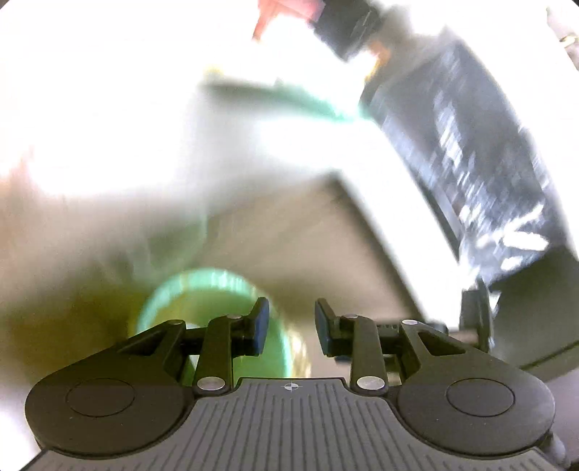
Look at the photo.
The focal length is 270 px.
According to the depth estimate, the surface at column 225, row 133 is 15.7cm from the camera.
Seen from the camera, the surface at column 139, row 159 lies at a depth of 11.2cm.
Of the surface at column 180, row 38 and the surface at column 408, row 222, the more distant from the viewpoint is the surface at column 408, row 222.
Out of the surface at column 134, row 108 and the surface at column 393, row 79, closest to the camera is the surface at column 134, row 108.
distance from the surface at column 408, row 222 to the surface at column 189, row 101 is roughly 33.1cm
